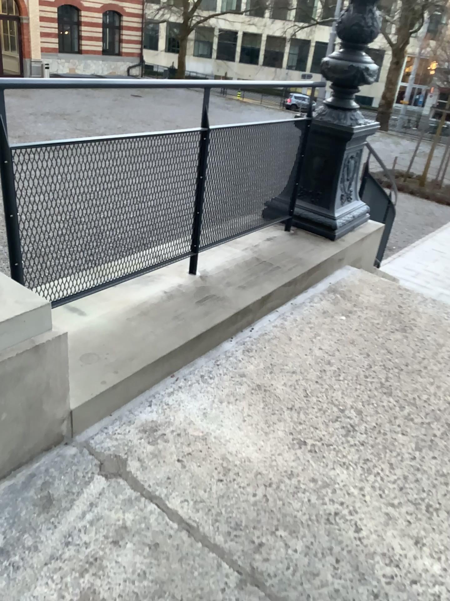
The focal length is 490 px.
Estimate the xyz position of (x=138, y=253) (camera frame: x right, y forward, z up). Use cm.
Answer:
(-42, 241, 20)

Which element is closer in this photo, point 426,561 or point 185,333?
point 426,561

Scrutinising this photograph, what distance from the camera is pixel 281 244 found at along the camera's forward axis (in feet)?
11.2

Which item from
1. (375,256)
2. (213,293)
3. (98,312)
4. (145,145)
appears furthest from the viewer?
(375,256)

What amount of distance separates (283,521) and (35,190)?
1.45 meters

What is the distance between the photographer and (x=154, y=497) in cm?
165

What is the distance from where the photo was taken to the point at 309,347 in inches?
102

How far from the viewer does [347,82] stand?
3312 millimetres

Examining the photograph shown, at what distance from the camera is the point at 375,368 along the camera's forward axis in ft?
8.17

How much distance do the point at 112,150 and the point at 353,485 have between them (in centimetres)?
162

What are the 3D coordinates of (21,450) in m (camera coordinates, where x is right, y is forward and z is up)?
(-0.69, 1.66, -0.53)

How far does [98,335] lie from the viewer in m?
2.20

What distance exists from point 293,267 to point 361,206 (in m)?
1.19

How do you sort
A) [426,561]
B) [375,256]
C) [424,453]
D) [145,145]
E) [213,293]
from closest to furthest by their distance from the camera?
[426,561], [424,453], [145,145], [213,293], [375,256]

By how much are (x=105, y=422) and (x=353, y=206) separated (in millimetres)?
2670

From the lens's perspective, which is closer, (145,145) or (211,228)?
(145,145)

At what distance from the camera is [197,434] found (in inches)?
76.4

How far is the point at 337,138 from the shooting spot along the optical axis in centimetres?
341

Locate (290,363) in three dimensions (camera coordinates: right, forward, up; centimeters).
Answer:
(33, 244, -35)

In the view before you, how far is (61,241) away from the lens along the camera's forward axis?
1.99 meters

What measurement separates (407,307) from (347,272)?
0.56 meters

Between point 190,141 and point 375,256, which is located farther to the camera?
point 375,256

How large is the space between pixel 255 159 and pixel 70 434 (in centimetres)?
191
